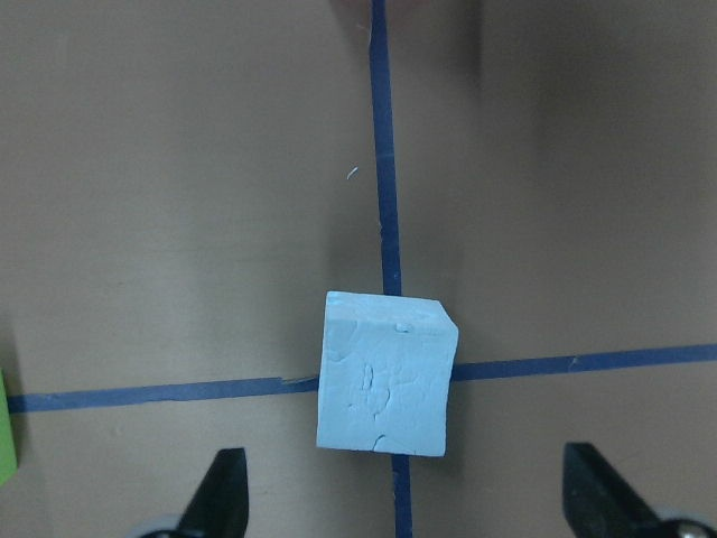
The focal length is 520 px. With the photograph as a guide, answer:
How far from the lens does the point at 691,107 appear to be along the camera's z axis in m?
0.265

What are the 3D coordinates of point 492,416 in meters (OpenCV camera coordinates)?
(0.073, 0.081, 0.290)

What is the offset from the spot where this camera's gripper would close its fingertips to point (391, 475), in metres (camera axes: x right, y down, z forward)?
(0.005, 0.058, 0.134)

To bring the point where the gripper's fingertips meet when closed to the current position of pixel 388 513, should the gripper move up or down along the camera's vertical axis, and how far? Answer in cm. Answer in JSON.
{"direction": "down", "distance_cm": 8.2}

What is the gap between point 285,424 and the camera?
287 millimetres

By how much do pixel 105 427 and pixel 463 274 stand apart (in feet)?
0.693

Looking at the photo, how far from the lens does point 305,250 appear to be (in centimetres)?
27.1

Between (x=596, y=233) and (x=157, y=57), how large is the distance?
240 mm

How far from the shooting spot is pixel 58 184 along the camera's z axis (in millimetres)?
261

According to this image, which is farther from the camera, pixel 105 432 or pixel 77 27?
pixel 105 432

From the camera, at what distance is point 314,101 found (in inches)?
10.19

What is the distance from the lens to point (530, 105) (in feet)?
0.861

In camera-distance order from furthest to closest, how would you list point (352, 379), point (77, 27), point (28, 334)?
point (28, 334)
point (77, 27)
point (352, 379)

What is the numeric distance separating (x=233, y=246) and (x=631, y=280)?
8.36 inches

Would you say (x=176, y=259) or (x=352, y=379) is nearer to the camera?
(x=352, y=379)

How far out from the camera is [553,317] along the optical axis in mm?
281

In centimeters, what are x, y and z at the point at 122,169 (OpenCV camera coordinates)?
(-12.0, -5.1, 26.1)

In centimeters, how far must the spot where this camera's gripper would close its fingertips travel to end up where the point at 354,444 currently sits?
7.2

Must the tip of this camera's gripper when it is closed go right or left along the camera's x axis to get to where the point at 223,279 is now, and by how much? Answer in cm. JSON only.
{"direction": "left", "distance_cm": 8.5}

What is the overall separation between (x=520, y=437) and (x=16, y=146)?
1.004ft

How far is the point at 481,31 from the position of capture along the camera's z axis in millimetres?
256

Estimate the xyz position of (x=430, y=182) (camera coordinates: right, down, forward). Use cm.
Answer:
(3.6, -4.6, 26.7)

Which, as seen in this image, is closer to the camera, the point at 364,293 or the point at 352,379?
the point at 352,379

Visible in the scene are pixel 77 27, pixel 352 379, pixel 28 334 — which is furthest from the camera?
pixel 28 334

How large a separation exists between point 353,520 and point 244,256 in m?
0.163

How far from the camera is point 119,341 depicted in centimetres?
27.6

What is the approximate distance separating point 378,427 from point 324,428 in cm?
2.3
